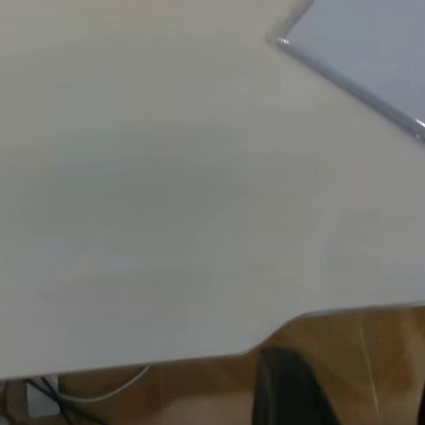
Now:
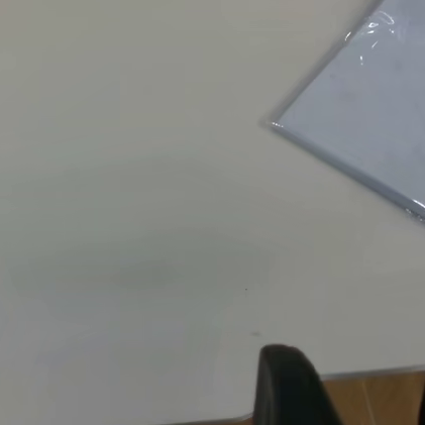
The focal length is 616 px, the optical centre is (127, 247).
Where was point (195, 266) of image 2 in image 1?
[192, 197]
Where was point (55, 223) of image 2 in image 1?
[43, 152]
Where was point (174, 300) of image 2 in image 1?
[169, 234]
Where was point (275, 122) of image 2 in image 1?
[281, 38]
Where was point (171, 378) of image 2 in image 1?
[166, 314]
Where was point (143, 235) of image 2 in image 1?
[138, 165]
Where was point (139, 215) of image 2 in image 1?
[133, 143]
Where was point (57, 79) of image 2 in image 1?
out of view
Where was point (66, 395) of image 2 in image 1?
[59, 331]
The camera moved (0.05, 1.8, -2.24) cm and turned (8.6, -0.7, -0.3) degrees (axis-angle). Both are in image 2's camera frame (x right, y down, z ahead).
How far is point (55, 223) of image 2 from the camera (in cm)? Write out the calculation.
In image 1: (43, 152)
Lens distortion: small
Without the rotation = (43, 152) rotated by (-8.6, 0.7, 0.3) degrees = (52, 245)
Shift in y = 245 - 223 = 22 px
Pixels from centre = 245 - 247 = -2 px
Depth = (focal length * move down - pixels from centre * move ahead) / shift = (616 * 1.8 - (-2) * (-2.24)) / 22 = (1108.8 - 4.48) / 22 = 1104.32 / 22 = 50.2 cm
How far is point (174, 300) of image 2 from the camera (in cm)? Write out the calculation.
In image 1: (169, 234)
Lens distortion: small
Without the rotation = (169, 234) rotated by (-8.6, 0.7, 0.3) degrees = (177, 327)
Shift in y = 327 - 300 = 27 px
Pixels from centre = 327 - 247 = 80 px
Depth = (focal length * move down - pixels from centre * move ahead) / shift = (616 * 1.8 - 80 * (-2.24)) / 27 = (1108.8 - (-179.2)) / 27 = 1288 / 27 = 47.7 cm
